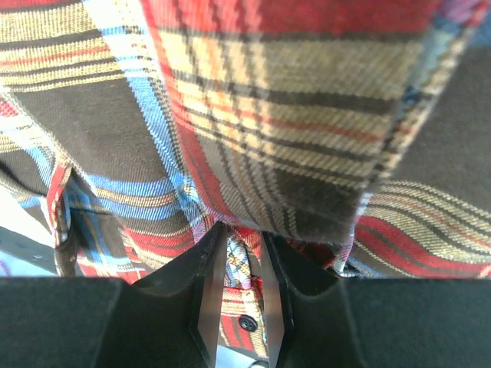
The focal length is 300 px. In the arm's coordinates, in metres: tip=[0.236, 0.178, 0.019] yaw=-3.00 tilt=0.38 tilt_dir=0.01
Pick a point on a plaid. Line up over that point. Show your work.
Plaid: pixel (292, 92)
Where the gripper would land: (242, 226)
Gap right in the picture ≈ 0.019 m
Gap up in the picture ≈ 0.085 m
Picture right, in the arm's axes = (cos(yaw), sin(yaw)) = (cos(-3.00), sin(-3.00)) = (-0.990, -0.141)
Picture up, in the arm's axes = (-sin(yaw), cos(yaw)) = (0.141, -0.990)
Move = gap right × picture right + gap up × picture up = 0.019 × (-0.990, -0.141) + 0.085 × (0.141, -0.990) = (-0.007, -0.087) m
Target = tip + move = (0.236, 0.178) + (-0.007, -0.087) = (0.229, 0.091) m
Length of the move = √((-0.007)² + (-0.087)²) = 0.087 m
Already lined up (within 0.02 m)? 0.087 ≥ 0.02, so no
